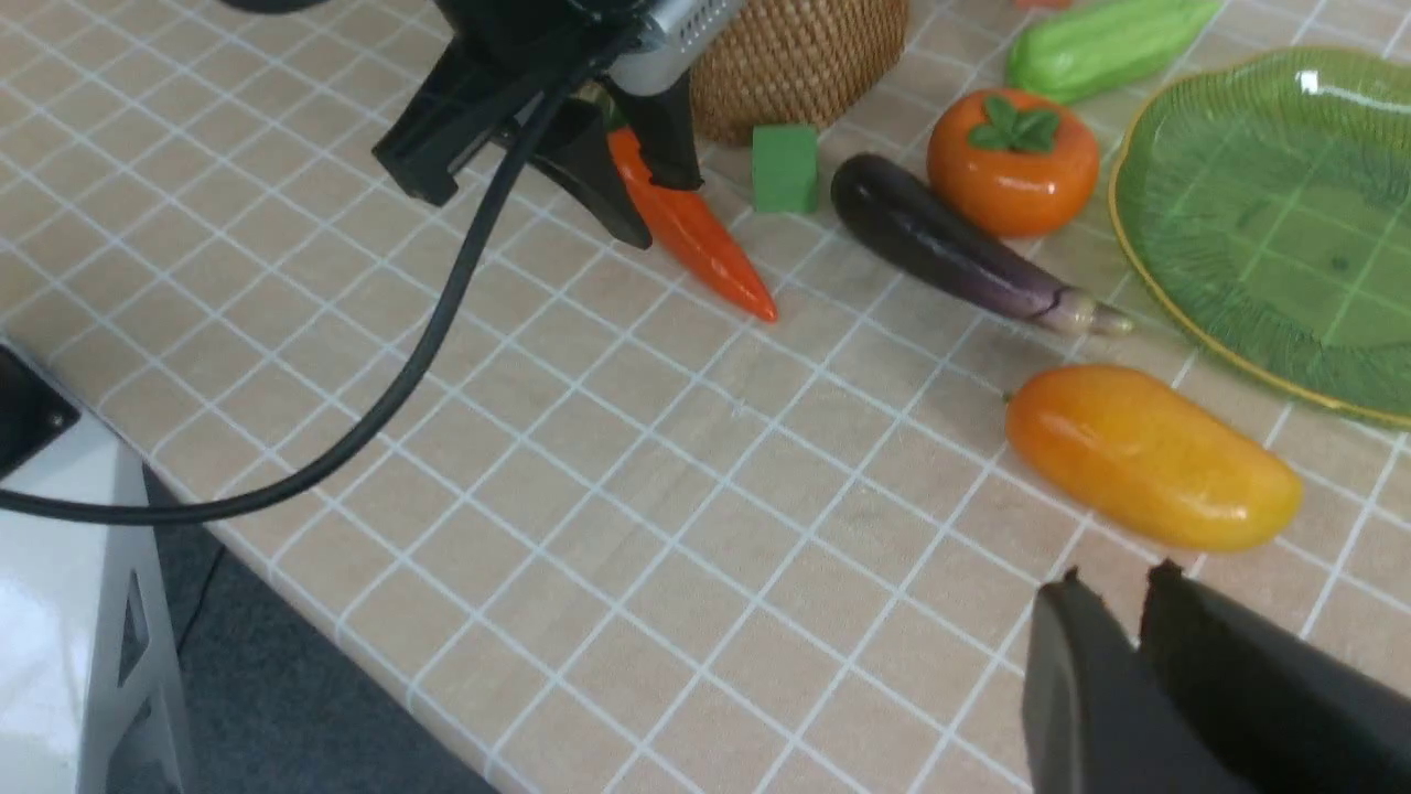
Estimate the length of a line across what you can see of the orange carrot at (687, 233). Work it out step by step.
Physical size: about 3.1 cm
Edges: (670, 251), (710, 209)
Size in the image = sqrt((710 - 670)^2 + (251 - 209)^2) = 58 px
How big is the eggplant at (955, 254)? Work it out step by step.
Physical size: about 15.1 cm
Edges: (835, 175), (1076, 334)
Size in the image = sqrt((1076 - 835)^2 + (334 - 175)^2) = 289 px
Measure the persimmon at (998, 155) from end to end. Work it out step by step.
Physical size: about 8.8 cm
Edges: (936, 124), (1087, 200)
Size in the image = sqrt((1087 - 936)^2 + (200 - 124)^2) = 169 px
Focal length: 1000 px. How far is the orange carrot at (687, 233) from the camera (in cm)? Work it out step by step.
Distance = focal length * physical size / size in the image = 1000 * 3.1 / 58 = 53.4 cm
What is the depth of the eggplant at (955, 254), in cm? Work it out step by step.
Distance = focal length * physical size / size in the image = 1000 * 15.1 / 289 = 52.2 cm
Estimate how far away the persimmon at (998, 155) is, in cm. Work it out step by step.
Distance = focal length * physical size / size in the image = 1000 * 8.8 / 169 = 52.1 cm
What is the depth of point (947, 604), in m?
0.44
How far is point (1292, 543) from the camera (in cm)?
44.6
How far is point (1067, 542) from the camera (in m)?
0.45
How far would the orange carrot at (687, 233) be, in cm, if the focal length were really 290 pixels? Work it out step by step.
Distance = focal length * physical size / size in the image = 290 * 3.1 / 58 = 15.5 cm
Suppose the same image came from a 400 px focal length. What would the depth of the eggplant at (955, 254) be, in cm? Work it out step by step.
Distance = focal length * physical size / size in the image = 400 * 15.1 / 289 = 20.9 cm
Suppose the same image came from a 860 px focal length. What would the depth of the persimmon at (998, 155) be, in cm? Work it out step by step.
Distance = focal length * physical size / size in the image = 860 * 8.8 / 169 = 44.8 cm
